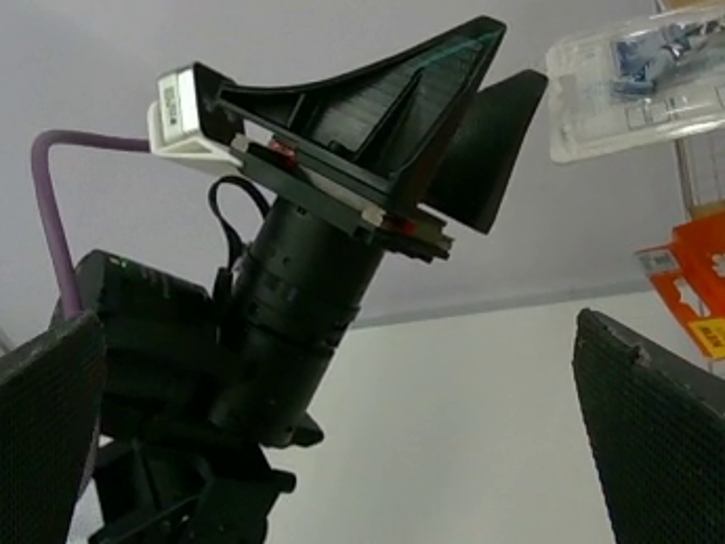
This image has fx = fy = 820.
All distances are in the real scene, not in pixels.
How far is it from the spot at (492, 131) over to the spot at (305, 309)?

11.7 centimetres

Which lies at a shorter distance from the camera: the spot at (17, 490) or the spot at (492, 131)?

The spot at (17, 490)

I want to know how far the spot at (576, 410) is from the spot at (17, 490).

69.8 centimetres

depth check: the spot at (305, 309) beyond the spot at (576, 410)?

Nope

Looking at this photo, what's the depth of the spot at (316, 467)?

81.6 centimetres

